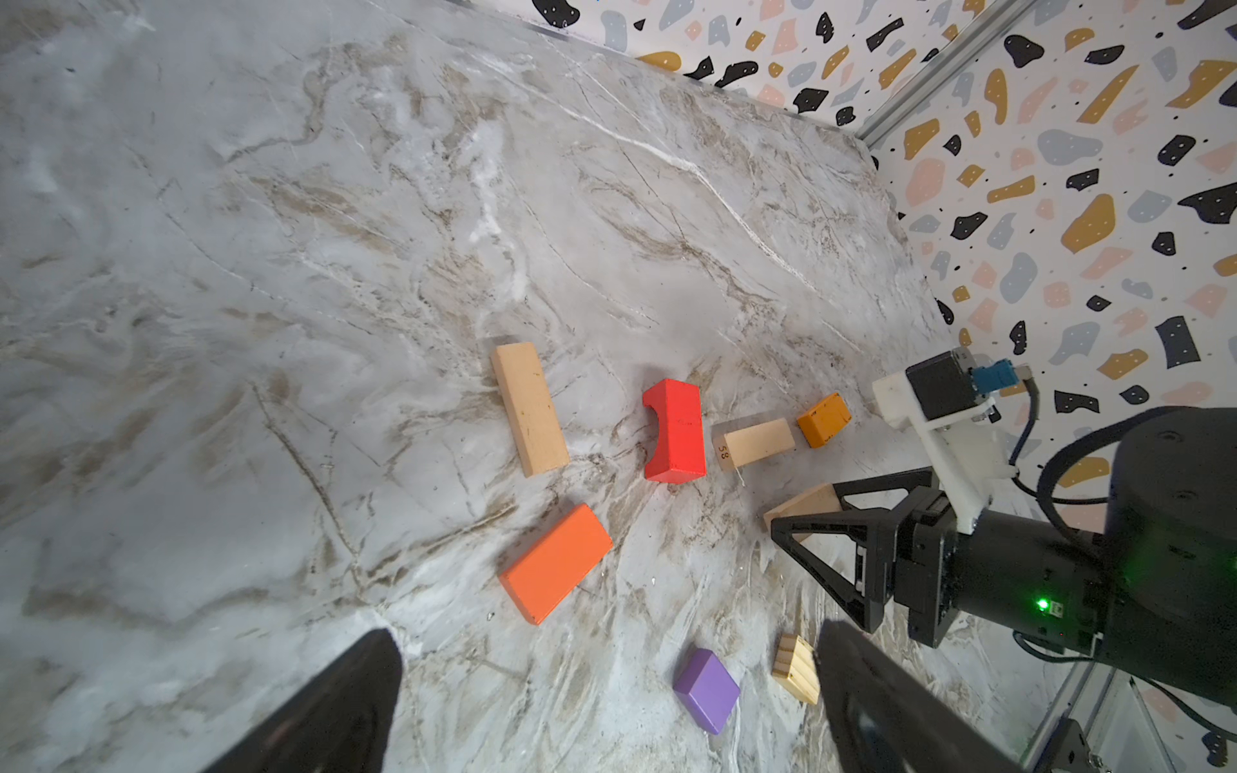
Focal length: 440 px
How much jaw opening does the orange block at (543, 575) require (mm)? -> My estimate is 31 millimetres.
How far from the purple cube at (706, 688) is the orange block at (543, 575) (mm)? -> 119 millimetres
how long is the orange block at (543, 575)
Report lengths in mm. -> About 61 millimetres.
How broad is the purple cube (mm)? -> 32 millimetres
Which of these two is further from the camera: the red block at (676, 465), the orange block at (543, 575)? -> I'd go with the red block.
